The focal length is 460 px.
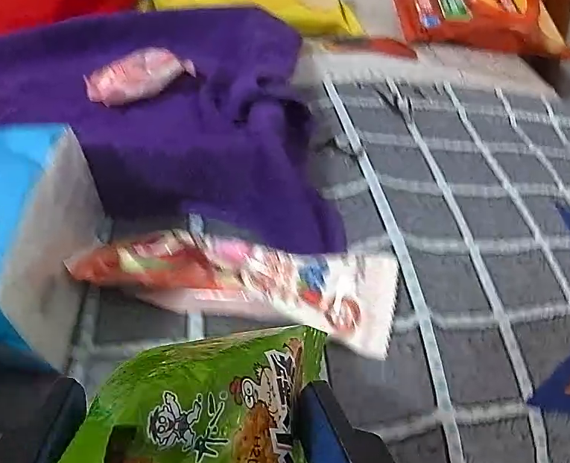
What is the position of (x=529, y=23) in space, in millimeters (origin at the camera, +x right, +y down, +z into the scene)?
(257, -210, 385)

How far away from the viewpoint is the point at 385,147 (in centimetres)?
24.5

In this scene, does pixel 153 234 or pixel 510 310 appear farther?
pixel 153 234

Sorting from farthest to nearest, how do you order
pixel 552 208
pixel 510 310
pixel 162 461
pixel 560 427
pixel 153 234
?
pixel 552 208
pixel 153 234
pixel 510 310
pixel 560 427
pixel 162 461

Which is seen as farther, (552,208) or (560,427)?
(552,208)

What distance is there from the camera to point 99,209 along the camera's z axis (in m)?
0.194

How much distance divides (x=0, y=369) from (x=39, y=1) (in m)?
0.322

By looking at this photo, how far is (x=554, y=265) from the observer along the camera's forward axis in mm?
193

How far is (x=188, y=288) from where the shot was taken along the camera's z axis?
16.8 centimetres

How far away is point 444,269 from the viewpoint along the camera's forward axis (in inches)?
7.35

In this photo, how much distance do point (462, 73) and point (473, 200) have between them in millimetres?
180

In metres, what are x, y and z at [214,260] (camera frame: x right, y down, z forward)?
(-0.026, 0.011, 0.165)

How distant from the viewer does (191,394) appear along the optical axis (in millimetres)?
83

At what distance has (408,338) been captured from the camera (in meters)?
0.162

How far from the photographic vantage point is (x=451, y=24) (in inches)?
14.94

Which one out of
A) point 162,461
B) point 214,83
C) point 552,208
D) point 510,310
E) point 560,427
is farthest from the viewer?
point 214,83

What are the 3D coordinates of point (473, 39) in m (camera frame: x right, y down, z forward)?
(0.188, -0.184, 0.391)

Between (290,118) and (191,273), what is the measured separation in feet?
0.300

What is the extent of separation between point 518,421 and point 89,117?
0.278m

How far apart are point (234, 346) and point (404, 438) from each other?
2.89 inches

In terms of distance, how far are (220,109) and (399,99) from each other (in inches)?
4.50

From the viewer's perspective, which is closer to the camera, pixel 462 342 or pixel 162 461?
pixel 162 461

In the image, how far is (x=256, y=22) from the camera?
31.6 centimetres
